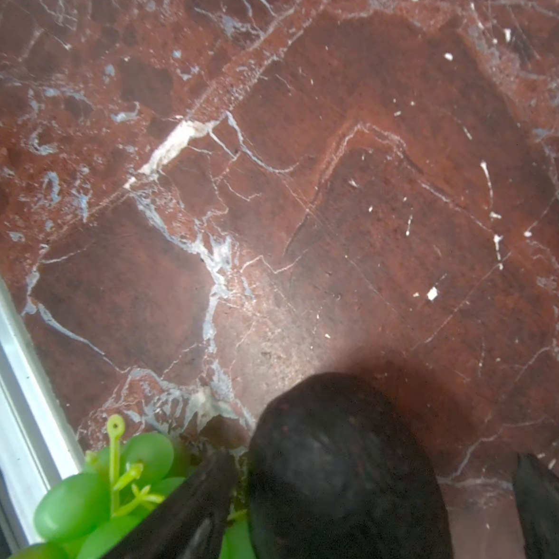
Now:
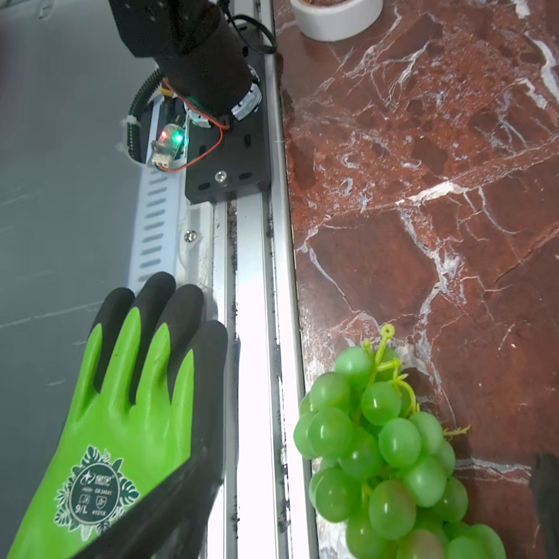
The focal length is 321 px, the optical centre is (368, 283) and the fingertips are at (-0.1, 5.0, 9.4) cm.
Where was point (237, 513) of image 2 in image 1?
out of view
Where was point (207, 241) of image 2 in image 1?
out of view
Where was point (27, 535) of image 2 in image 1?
out of view
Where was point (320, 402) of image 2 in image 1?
out of view
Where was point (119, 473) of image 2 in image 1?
out of view
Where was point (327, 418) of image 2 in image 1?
out of view
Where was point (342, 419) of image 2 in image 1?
out of view
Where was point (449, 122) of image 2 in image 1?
[157, 15]
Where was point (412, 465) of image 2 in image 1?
out of view
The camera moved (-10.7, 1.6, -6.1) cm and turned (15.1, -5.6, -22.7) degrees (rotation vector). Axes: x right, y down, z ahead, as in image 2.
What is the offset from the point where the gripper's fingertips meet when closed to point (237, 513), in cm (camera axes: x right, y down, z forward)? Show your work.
Match in image 1: out of view, so can't triangulate
Estimated depth ≈ 18.4 cm
Right of the camera ≈ -7.5 cm
Down from the camera ≈ 12.3 cm
From the fingertips = (right, down, depth) − fingertips = (-7.5, 12.3, 18.4) − (-0.1, 5.0, 9.4) = (-7.4, 7.3, 9.0) cm
If I closed now, would that point be between the fingertips? no
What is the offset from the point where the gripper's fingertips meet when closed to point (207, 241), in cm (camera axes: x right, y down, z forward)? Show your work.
Match in image 1: out of view, so can't triangulate
Estimated depth ≈ 25.2 cm
Right of the camera ≈ -12.6 cm
Down from the camera ≈ -3.1 cm
From the fingertips = (right, down, depth) − fingertips = (-12.6, -3.1, 25.2) − (-0.1, 5.0, 9.4) = (-12.5, -8.1, 15.8) cm
If I closed now, would that point be between the fingertips? no
